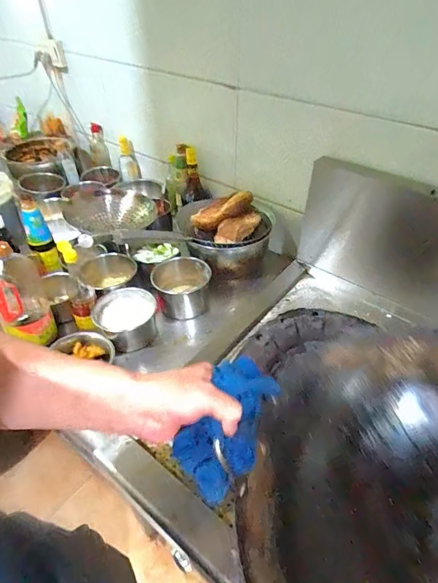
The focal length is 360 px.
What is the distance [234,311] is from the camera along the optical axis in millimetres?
988

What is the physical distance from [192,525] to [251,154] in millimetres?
1044

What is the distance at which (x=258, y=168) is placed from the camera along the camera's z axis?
3.764 feet

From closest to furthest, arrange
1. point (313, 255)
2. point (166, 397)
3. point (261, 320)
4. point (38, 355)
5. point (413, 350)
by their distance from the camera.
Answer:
point (166, 397)
point (38, 355)
point (413, 350)
point (261, 320)
point (313, 255)

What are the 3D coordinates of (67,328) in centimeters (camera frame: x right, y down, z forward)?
(-38.6, 9.3, 92.2)

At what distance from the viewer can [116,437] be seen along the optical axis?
0.69 meters

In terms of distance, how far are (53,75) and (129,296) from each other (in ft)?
2.75

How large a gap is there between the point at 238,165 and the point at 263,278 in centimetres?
38.3

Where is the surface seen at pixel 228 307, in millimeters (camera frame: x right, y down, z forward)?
(26, 43, 997)

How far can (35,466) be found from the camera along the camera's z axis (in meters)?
1.34

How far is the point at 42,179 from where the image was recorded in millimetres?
1328

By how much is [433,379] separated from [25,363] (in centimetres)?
47.5

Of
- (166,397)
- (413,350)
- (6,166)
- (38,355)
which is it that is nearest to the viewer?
(166,397)

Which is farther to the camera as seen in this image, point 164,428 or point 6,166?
point 6,166

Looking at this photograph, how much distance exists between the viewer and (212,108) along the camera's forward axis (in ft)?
3.49

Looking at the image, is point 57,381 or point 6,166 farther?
point 6,166

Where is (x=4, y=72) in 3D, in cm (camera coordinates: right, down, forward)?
(-69.8, -71.4, 118.4)

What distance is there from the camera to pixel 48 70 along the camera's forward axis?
116.6cm

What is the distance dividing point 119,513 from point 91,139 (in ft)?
4.59

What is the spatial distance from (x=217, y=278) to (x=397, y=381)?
0.65 m

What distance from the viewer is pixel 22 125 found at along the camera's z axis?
151.1cm

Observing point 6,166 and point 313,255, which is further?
point 6,166

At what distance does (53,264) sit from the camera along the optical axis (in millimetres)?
1012
